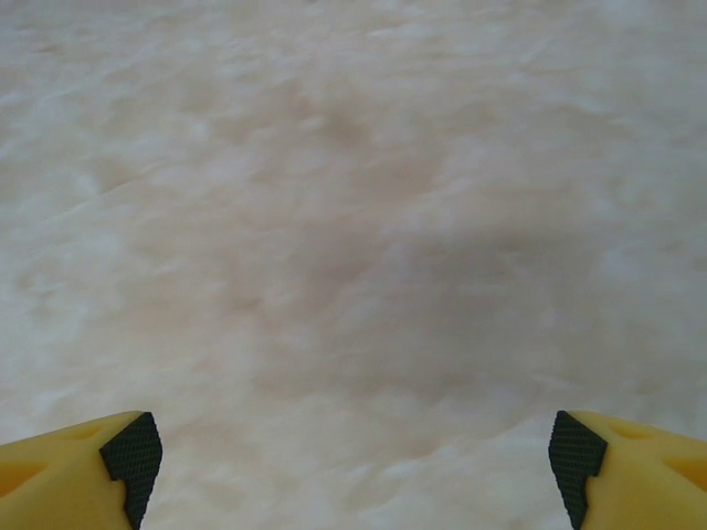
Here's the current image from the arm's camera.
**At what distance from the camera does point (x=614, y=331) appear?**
213 millimeters

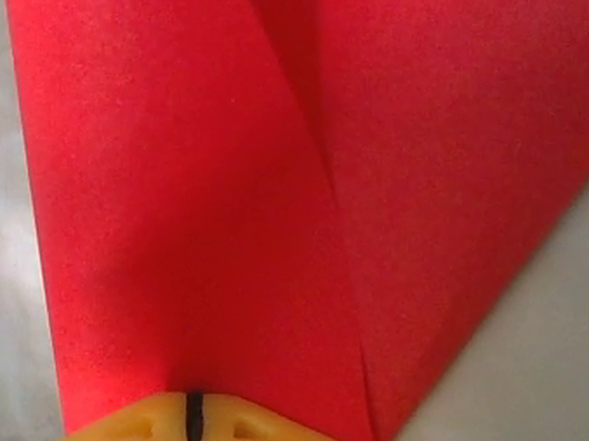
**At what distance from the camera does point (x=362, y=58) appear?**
66 millimeters

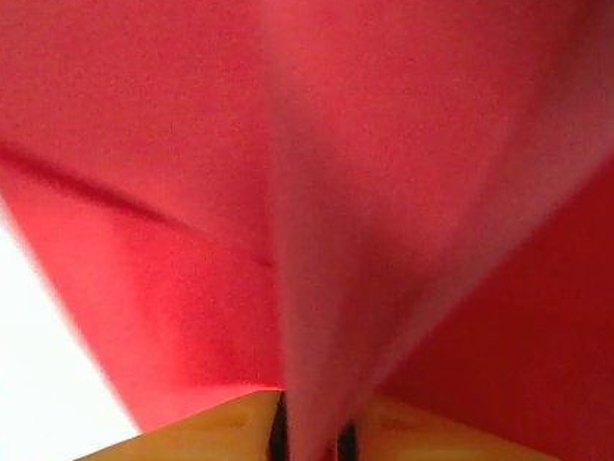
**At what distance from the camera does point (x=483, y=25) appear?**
75 millimeters

